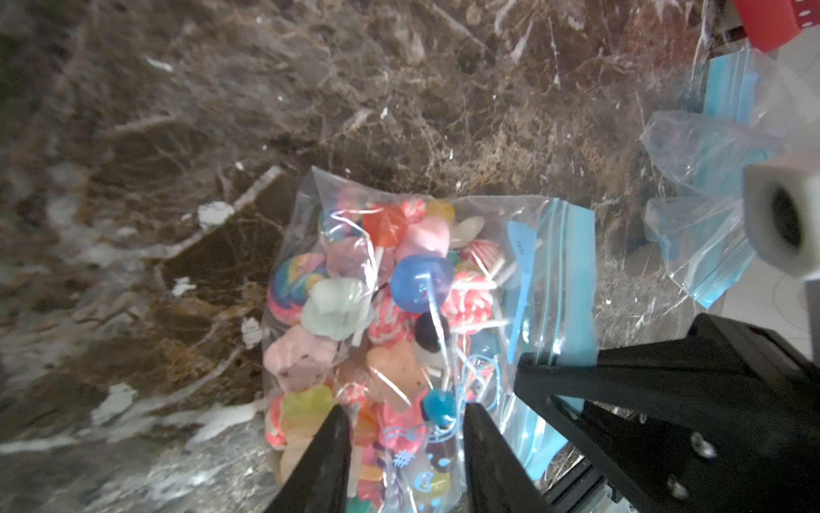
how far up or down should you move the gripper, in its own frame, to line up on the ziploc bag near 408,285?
Jog 3.7 centimetres up.

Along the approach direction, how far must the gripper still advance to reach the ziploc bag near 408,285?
1.9 centimetres ahead.

